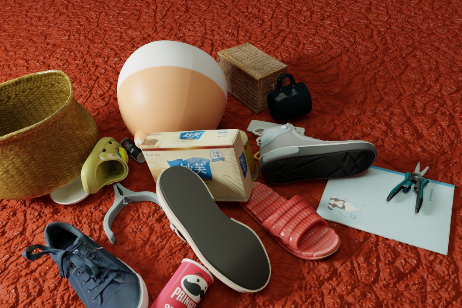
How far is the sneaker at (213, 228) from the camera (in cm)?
77.2
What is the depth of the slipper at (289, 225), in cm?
80.2
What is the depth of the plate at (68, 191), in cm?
93.1
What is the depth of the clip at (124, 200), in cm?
87.5
